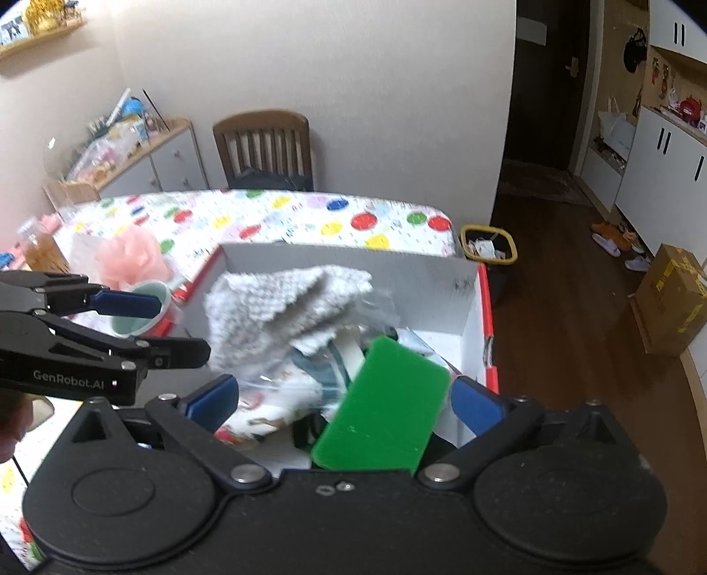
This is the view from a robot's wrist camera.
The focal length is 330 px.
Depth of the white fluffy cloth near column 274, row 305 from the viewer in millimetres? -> Roughly 244 millimeters from the viewpoint.
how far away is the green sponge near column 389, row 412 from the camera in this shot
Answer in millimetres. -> It's about 210 millimeters away.
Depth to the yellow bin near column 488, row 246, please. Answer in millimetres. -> 1207 millimeters.
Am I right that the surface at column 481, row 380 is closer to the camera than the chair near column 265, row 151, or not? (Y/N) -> Y
